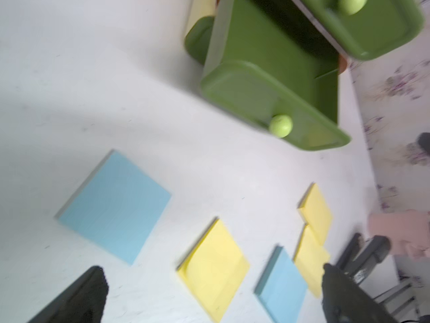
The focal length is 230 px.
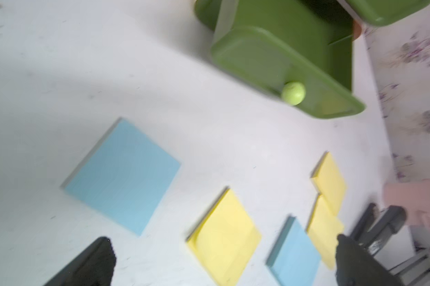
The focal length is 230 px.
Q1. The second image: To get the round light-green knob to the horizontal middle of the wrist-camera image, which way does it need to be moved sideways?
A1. left

